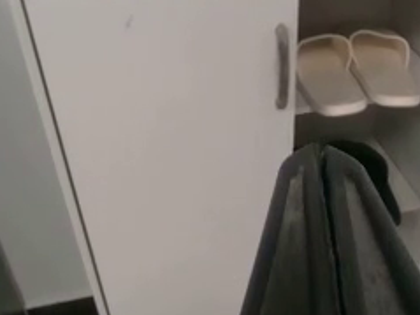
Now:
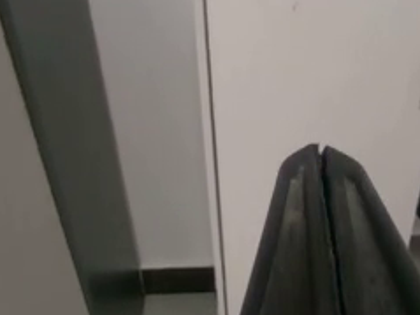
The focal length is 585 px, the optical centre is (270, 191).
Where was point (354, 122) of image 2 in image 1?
[211, 132]
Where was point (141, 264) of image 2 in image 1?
[25, 304]
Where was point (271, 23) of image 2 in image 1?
[105, 41]
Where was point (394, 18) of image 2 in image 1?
[233, 23]
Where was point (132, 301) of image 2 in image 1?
out of view
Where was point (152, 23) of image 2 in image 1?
out of view
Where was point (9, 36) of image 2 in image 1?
out of view
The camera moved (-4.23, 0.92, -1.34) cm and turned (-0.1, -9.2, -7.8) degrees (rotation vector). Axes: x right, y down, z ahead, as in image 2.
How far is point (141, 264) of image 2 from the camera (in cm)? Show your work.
Match in image 1: (25, 304)
Lens distortion: small
Without the rotation = (25, 304) rotated by (0.1, 9.2, 7.8) degrees = (117, 271)
Disparity in x = 117 − 141 = -24 px
Pixels from centre = 117 − 270 = -153 px
Depth = (focal length × move right − pixels from centre × move ahead) ÷ disparity = (585 × (-4.23) − (-153) × (-1.34)) ÷ (-24) = (-2474.55 − 205.02) ÷ (-24) = -2679.57 ÷ (-24) = 111.6 cm
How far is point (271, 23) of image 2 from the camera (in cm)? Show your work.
Match in image 1: (105, 41)
Lens distortion: small
Without the rotation = (105, 41) rotated by (0.1, 9.2, 7.8) degrees = (224, 30)
Disparity in x = 224 − 271 = -47 px
Pixels from centre = 224 − 270 = -46 px
Depth = (focal length × move right − pixels from centre × move ahead) ÷ disparity = (585 × (-4.23) − (-46) × (-1.34)) ÷ (-47) = (-2474.55 − 61.64) ÷ (-47) = -2536.19 ÷ (-47) = 54.0 cm
